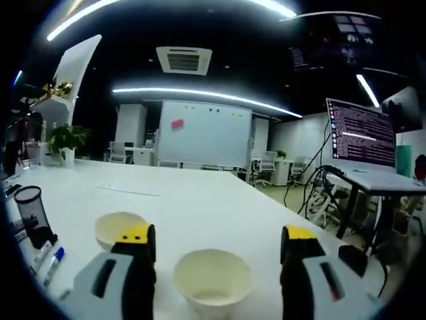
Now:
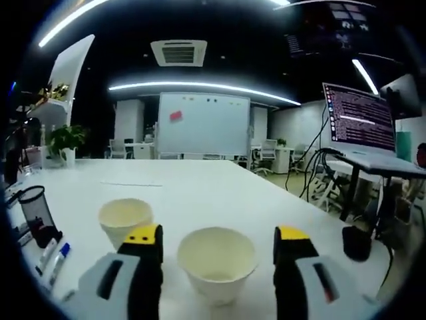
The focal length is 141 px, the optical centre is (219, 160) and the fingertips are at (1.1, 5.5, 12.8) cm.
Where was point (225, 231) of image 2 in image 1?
[221, 253]
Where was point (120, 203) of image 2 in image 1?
[117, 215]
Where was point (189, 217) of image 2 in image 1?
[185, 231]
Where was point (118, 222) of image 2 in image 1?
[114, 236]
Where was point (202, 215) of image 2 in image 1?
[199, 229]
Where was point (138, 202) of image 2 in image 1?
[134, 216]
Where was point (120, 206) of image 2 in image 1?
[116, 219]
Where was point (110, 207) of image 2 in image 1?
[107, 219]
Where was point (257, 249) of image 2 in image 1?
[253, 272]
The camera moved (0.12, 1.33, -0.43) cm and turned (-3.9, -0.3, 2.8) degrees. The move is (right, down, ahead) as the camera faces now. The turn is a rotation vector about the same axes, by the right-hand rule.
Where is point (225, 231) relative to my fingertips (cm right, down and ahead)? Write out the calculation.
Match in image 1: (221, 253)
Lens distortion: too large to triangulate
Depth ~ 12.9 cm
Right of the camera ~ 0.7 cm
Down from the camera ~ 7.2 cm
Offset = (right, down, depth) - fingertips = (0.7, 7.2, 12.9) - (1.1, 5.5, 12.8) = (-0.4, 1.7, 0.1) cm
Between the fingers? maybe
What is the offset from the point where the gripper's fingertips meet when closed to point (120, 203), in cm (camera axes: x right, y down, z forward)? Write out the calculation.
Match in image 1: (117, 215)
Lens distortion: too large to triangulate
Depth ~ 14.9 cm
Right of the camera ~ -13.3 cm
Down from the camera ~ 5.8 cm
Offset = (right, down, depth) - fingertips = (-13.3, 5.8, 14.9) - (1.1, 5.5, 12.8) = (-14.4, 0.3, 2.1) cm
Between the fingers? no
